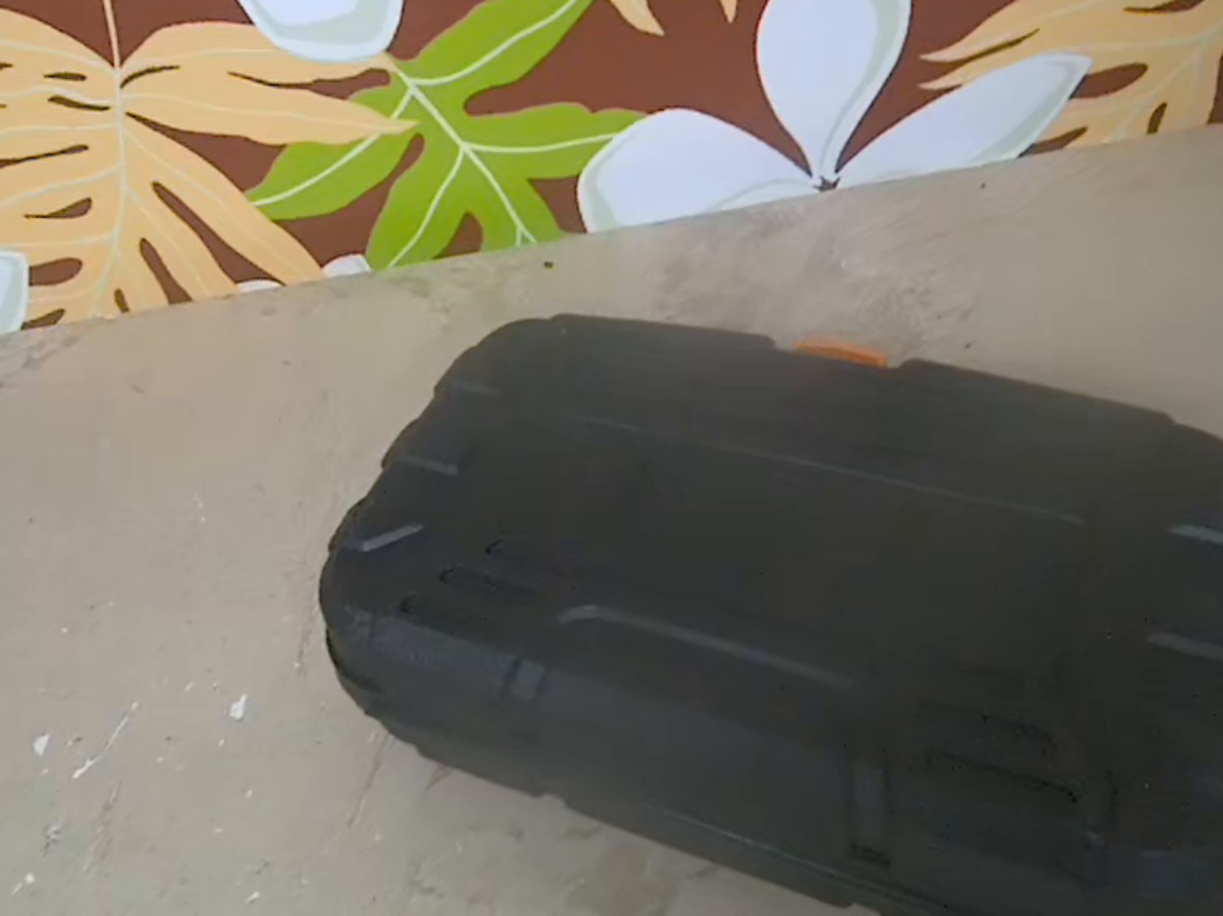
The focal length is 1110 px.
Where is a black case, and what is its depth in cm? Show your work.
Location: (862, 626)
Opposite edges: (759, 874), (872, 364)
Size in pixels = √((872 − 759)² + (874 − 364)²) = 522 px
Real size ≈ 13.9 cm
Distance = focal length × real size / size in pixels = 1110 × 13.9 / 522 = 29.6 cm
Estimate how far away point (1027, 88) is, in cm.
49.4
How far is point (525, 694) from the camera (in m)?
0.288
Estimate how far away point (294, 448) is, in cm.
46.1
